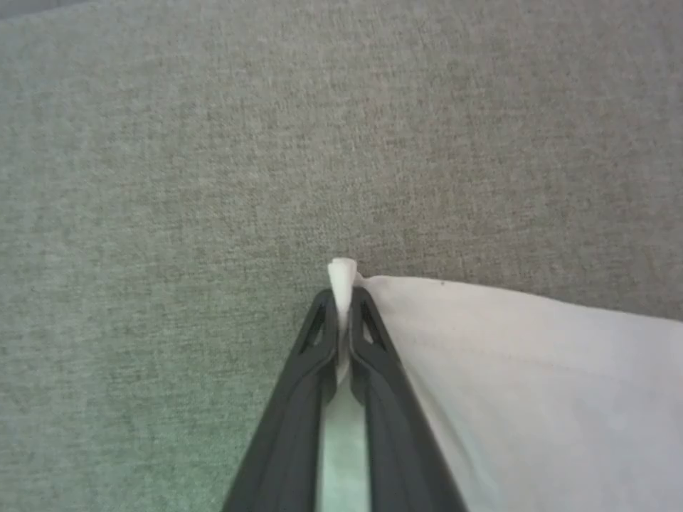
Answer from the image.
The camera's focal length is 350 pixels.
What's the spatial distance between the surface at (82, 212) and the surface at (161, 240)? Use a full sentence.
Taking depth into account, the surface at (82, 212) and the surface at (161, 240) are 0.029 metres apart.

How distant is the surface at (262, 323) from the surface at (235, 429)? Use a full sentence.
Measured point to point, the surface at (235, 429) and the surface at (262, 323) are 0.031 metres apart.

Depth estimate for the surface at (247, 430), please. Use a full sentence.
The distance between the camera and the surface at (247, 430) comes out to 0.104 metres.

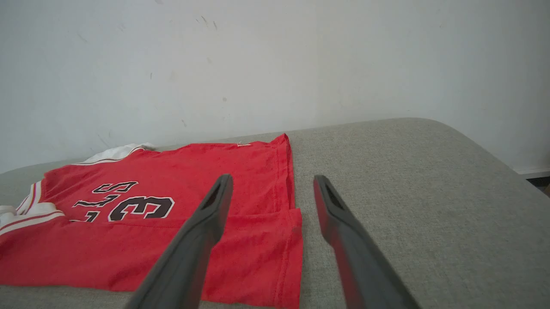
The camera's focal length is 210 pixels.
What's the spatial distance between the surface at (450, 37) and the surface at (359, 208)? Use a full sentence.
Taking depth into account, the surface at (450, 37) and the surface at (359, 208) are 0.459 metres apart.

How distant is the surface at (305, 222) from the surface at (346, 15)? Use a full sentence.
Measured point to point, the surface at (346, 15) and the surface at (305, 222) are 0.412 metres apart.

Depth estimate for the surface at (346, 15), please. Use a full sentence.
The distance between the camera and the surface at (346, 15) comes out to 0.413 metres.

